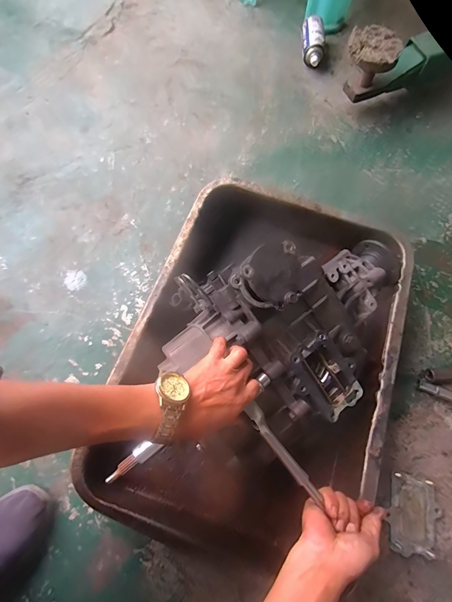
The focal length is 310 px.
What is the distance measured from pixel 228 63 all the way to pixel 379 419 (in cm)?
99.6

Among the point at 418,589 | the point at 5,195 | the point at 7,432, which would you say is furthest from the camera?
the point at 5,195

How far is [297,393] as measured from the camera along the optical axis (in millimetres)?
444

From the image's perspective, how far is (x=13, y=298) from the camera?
0.649m

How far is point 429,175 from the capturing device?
2.526 feet

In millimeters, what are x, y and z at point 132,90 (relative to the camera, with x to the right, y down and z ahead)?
(-260, -583, 856)

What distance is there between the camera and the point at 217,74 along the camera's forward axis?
881 millimetres

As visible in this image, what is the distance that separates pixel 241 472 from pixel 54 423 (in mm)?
382

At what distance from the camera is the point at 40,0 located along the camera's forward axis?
94.1 cm

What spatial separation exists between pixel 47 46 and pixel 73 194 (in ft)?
1.780

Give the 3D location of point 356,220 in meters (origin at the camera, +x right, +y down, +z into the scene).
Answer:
(0.257, -0.159, 0.608)

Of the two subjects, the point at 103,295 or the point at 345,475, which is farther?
the point at 103,295

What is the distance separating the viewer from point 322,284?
19.00 inches

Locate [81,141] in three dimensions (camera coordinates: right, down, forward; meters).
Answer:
(-0.367, -0.406, 0.785)

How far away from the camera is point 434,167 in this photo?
2.554 feet

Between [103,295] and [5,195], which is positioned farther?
[5,195]

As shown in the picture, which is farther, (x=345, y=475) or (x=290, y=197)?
(x=290, y=197)

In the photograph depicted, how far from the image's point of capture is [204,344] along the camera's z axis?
427mm

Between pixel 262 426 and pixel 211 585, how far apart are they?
12.47 inches

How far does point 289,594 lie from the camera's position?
0.321 m

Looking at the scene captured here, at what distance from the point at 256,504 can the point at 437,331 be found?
494 mm

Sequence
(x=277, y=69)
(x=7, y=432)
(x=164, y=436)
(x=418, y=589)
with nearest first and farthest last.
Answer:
(x=7, y=432) < (x=164, y=436) < (x=418, y=589) < (x=277, y=69)

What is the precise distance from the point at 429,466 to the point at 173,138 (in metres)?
0.914
